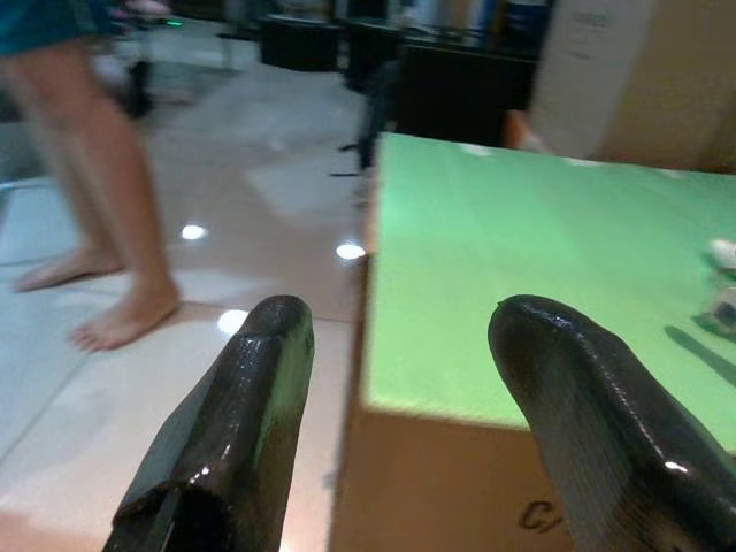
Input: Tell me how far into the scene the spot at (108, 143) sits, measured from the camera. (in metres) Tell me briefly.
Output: The spot at (108, 143) appears at a camera distance of 0.864 m.
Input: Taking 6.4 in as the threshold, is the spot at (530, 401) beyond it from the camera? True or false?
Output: False.
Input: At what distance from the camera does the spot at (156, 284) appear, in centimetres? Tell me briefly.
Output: The spot at (156, 284) lies at roughly 95.0 cm from the camera.
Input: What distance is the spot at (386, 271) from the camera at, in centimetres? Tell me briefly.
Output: Along the camera's viewing axis, the spot at (386, 271) is 35.2 cm out.
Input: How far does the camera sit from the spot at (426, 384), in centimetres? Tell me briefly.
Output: The estimated depth of the spot at (426, 384) from the camera is 25.9 cm.
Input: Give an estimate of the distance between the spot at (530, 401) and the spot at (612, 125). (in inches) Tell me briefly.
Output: The distance of the spot at (530, 401) from the spot at (612, 125) is about 27.7 in.
